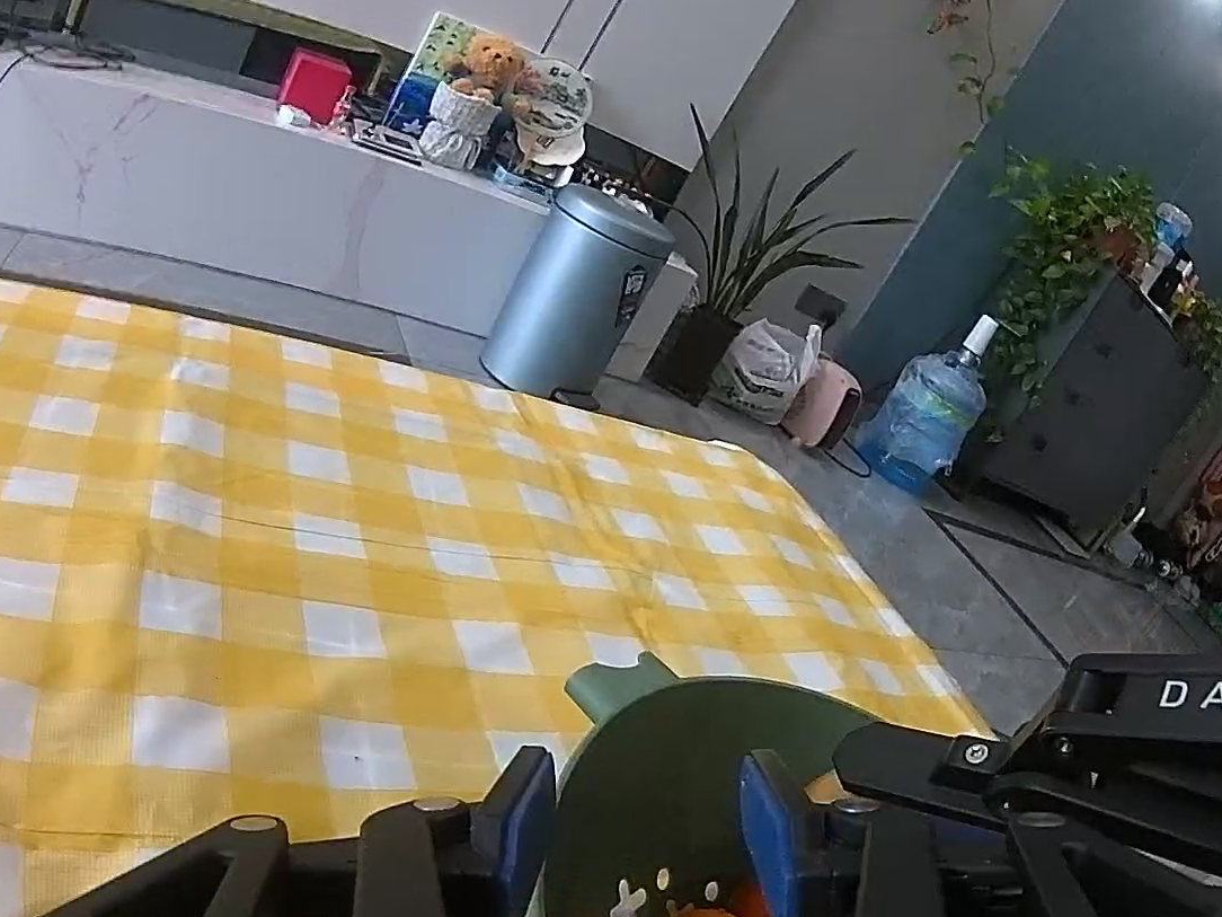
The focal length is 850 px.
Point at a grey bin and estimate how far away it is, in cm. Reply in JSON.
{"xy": [594, 263], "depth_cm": 148.8}
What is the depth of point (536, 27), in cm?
155.5
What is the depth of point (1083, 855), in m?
0.086
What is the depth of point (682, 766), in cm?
24.0
